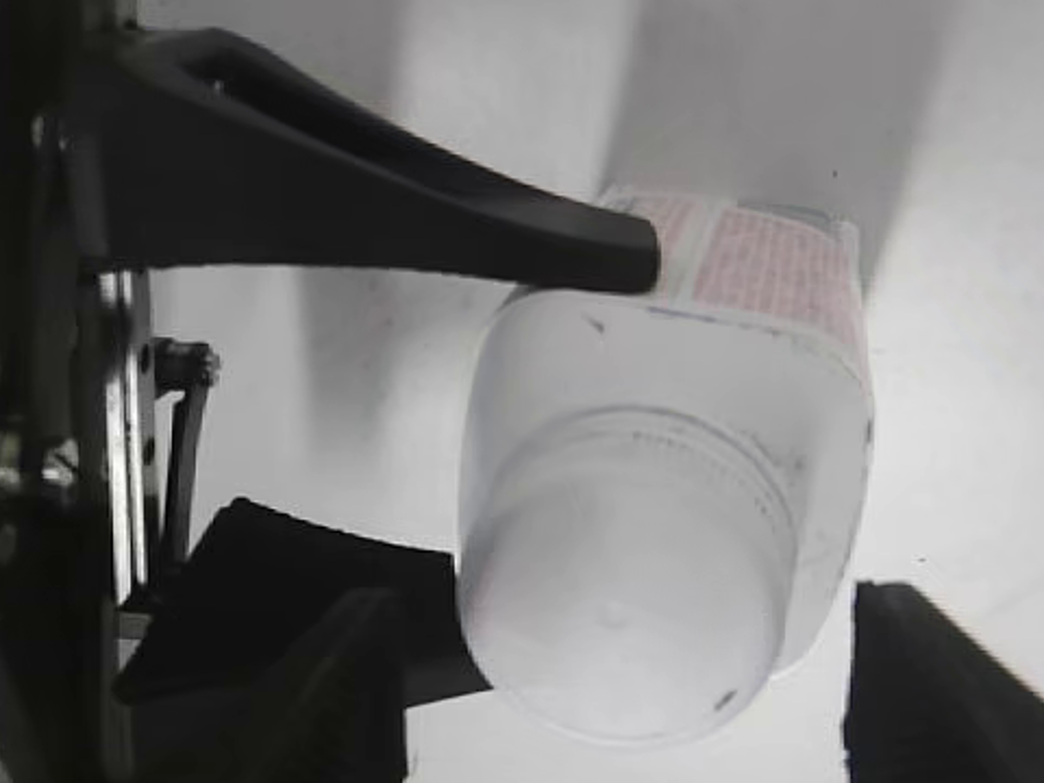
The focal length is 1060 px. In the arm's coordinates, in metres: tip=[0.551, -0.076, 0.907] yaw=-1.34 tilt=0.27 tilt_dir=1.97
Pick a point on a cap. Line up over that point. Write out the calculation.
Cap: pixel (623, 616)
Where the gripper would land: (628, 664)
Offset right in the image ≈ -0.001 m
Offset up in the image ≈ 0.006 m
Image right, in the arm's axes = (cos(yaw), sin(yaw)) = (cos(-1.34), sin(-1.34)) = (0.229, -0.973)
Image up, in the arm's axes = (-sin(yaw), cos(yaw)) = (0.973, 0.229)
Move = offset right × image right + offset up × image up = -0.001 × (0.229, -0.973) + 0.006 × (0.973, 0.229) = (0.006, 0.002) m
Goal = tip + move = (0.551, -0.076) + (0.006, 0.002) = (0.557, -0.074) m
Distance to move = √(0.006² + 0.002²) = 0.006 m
Lined up before the move (within 0.02 m)? 0.006 < 0.02, so yes
